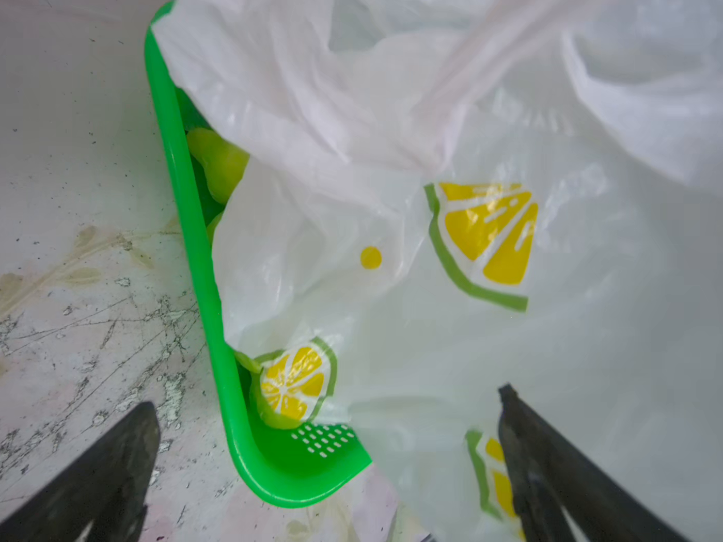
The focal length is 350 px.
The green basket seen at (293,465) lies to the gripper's left.
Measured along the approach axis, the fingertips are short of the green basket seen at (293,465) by 92 millimeters.
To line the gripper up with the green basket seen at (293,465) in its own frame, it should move 27 millimeters left and 178 millimeters down.
